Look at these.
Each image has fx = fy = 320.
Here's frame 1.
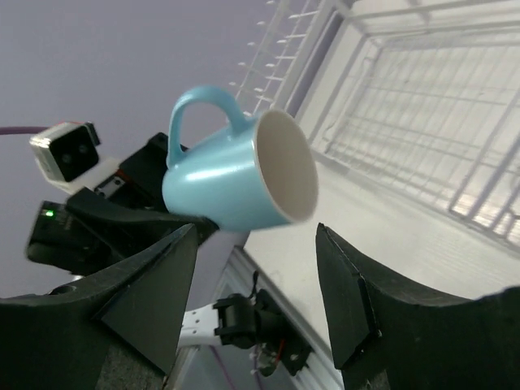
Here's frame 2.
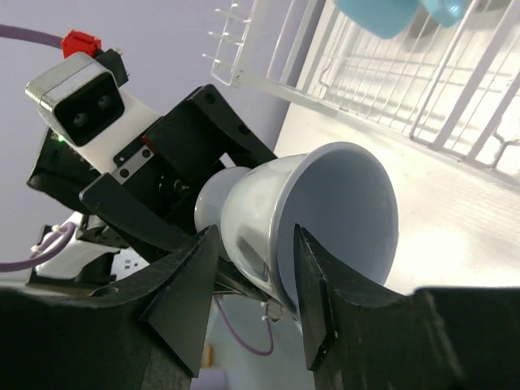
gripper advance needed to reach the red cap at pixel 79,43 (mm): 104
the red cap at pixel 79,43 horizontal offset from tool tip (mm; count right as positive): -106
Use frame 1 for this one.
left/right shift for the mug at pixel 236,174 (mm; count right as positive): -13
